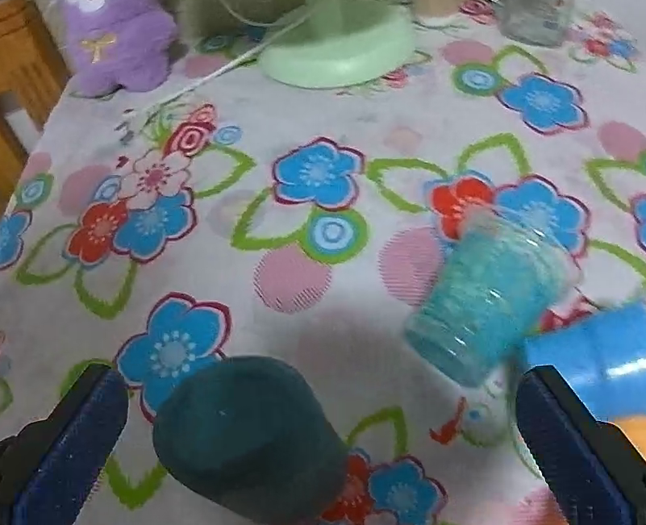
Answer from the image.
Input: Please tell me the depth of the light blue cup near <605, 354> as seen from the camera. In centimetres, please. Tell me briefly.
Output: Depth: 21.0 cm.
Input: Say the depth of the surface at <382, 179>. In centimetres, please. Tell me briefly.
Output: The camera is 38.2 cm from the surface at <382, 179>.
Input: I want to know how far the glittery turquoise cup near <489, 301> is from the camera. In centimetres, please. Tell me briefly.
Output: The depth is 24.1 cm.
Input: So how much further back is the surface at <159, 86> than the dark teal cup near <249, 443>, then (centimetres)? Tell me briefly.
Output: Around 35.5 cm, I think.
